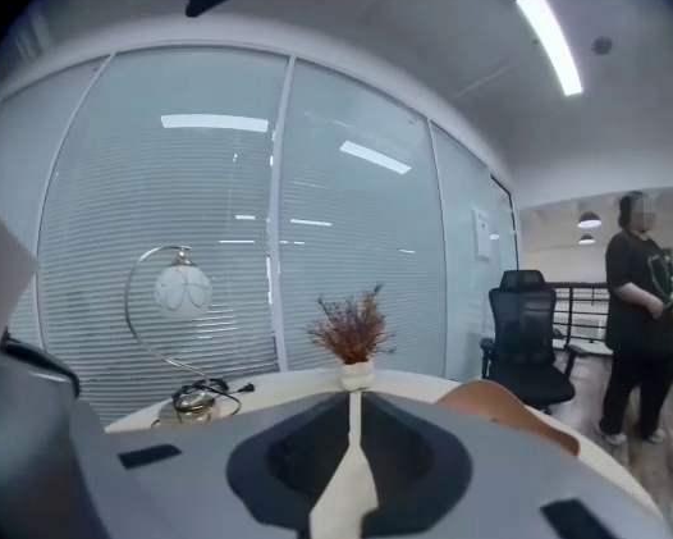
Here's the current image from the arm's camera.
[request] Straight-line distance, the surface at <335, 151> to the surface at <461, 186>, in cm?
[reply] About 118.7 centimetres.
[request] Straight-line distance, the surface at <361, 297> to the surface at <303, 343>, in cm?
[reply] About 33.5 centimetres.
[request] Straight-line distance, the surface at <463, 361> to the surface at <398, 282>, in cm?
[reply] About 101.8 centimetres.
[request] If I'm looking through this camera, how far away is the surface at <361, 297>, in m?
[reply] About 0.889 metres.
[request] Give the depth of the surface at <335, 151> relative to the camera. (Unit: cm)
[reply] About 89.7 centimetres.
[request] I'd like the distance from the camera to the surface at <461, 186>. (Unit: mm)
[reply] About 1413 millimetres.
